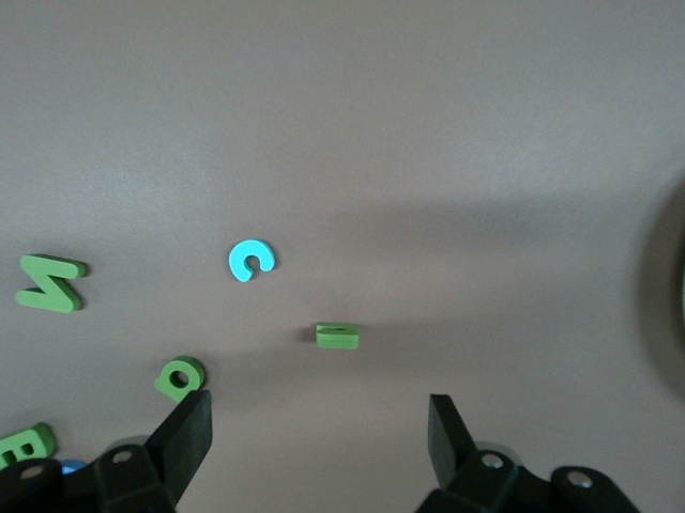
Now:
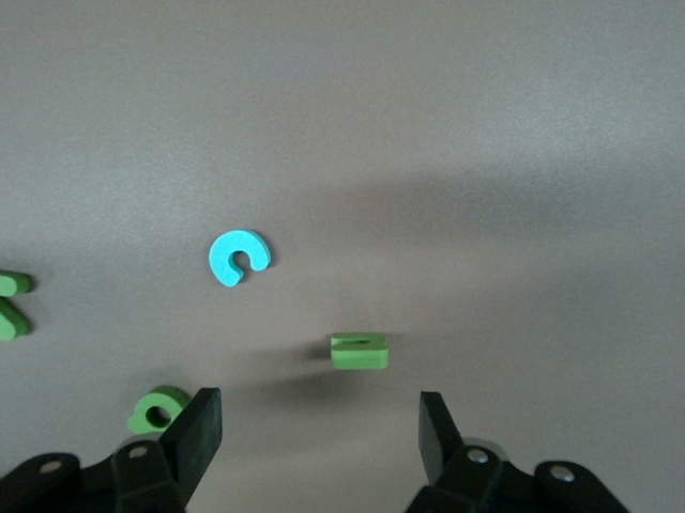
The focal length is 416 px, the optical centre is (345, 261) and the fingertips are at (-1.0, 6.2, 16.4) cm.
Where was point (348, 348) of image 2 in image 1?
[329, 333]
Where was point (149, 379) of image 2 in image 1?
[173, 350]
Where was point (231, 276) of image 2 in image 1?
[244, 274]
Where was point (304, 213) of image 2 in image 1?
[303, 229]
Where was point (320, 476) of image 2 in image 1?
[300, 432]
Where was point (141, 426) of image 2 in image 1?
[165, 386]
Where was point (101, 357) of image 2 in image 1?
[136, 330]
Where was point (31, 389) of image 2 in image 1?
[79, 352]
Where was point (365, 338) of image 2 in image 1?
[342, 326]
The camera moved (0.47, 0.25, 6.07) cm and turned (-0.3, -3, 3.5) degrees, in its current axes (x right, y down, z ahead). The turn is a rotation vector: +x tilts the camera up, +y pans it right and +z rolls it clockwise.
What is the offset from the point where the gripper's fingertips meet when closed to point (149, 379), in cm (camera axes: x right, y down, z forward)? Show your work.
Match in image 1: (173, 350)
Lens distortion: small
Without the rotation = (173, 350) rotated by (0.3, 3, -3.5) degrees = (204, 355)
Parallax in x = 204 - 149 = 55 px
Pixels from centre = 204 - 345 = -141 px
Depth = (focal length * move right - pixels from centre * move ahead) / parallax = (416 * 0.47 - (-141) * 6.07) / 55 = (195.52 - (-855.87)) / 55 = 1051.39 / 55 = 19.1 cm
Right of the camera = (x - centre x) * depth / focal length = (149 - 345) * 19.1 / 416 = -9.0 cm
Down from the camera = (y - centre y) * depth / focal length = (379 - 261) * 19.1 / 416 = 5.4 cm
From the fingertips = (right, down, depth) - fingertips = (-9.0, 5.4, 19.1) - (-1.0, 6.2, 16.4) = (-8.0, -0.8, 2.7) cm
Would closing now pinch that exact spot? no
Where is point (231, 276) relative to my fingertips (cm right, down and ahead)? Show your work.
Match in image 1: (244, 274)
Lens distortion: small
Without the rotation = (244, 274) rotated by (0.3, 3, -3.5) degrees = (268, 277)
Parallax in x = 268 - 231 = 37 px
Pixels from centre = 268 - 345 = -77 px
Depth = (focal length * move right - pixels from centre * move ahead) / parallax = (416 * 0.47 - (-77) * 6.07) / 37 = (195.52 - (-467.39)) / 37 = 662.91 / 37 = 17.9 cm
Right of the camera = (x - centre x) * depth / focal length = (231 - 345) * 17.9 / 416 = -4.9 cm
Down from the camera = (y - centre y) * depth / focal length = (276 - 261) * 17.9 / 416 = 0.6 cm
From the fingertips = (right, down, depth) - fingertips = (-4.9, 0.6, 17.9) - (-1.0, 6.2, 16.4) = (-3.9, -5.6, 1.5) cm
Would closing now pinch that exact spot? no
